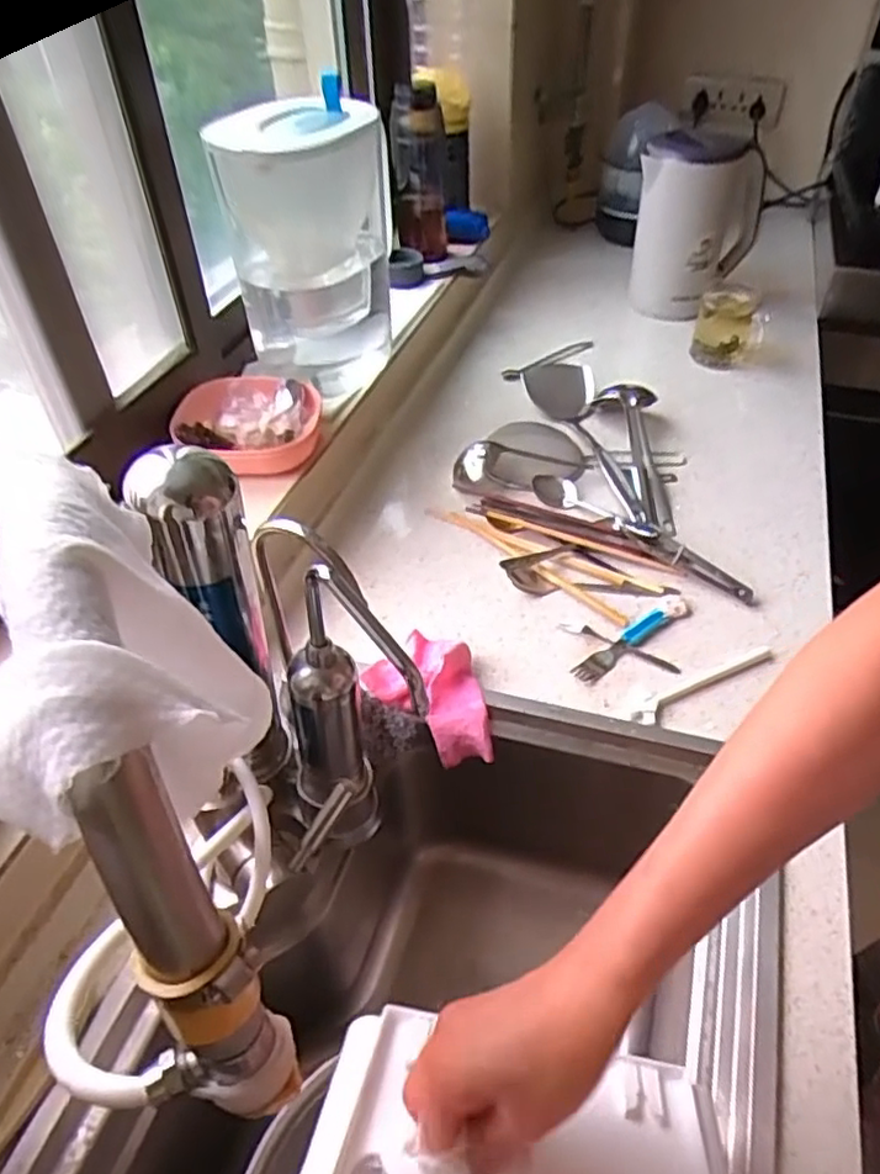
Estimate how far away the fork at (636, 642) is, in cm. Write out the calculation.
Edge pixels: (581, 682), (685, 600)
True size ≈ 13.0 cm
Apparent size = √((685 − 581)² + (682 − 600)²) = 132 px
Focal length ≈ 750 px
Distance = focal length × true size / apparent size = 750 × 13.0 / 132 = 73.9 cm
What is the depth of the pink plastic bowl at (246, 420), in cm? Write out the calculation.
Edge pixels: (169, 424), (322, 424)
True size ≈ 15.9 cm
Apparent size = 322 − 169 = 153 px
Distance = focal length × true size / apparent size = 750 × 15.9 / 153 = 77.9 cm
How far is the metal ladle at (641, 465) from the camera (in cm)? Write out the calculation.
Edge pixels: (606, 386), (673, 535)
True size ≈ 19.8 cm
Apparent size = √((673 − 606)² + (535 − 386)²) = 163 px
Distance = focal length × true size / apparent size = 750 × 19.8 / 163 = 91.1 cm
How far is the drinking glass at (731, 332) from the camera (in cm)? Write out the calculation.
Edge pixels: (726, 284), (726, 370)
True size ≈ 12.8 cm
Apparent size = 370 − 284 = 86 px
Distance = focal length × true size / apparent size = 750 × 12.8 / 86 = 111.6 cm
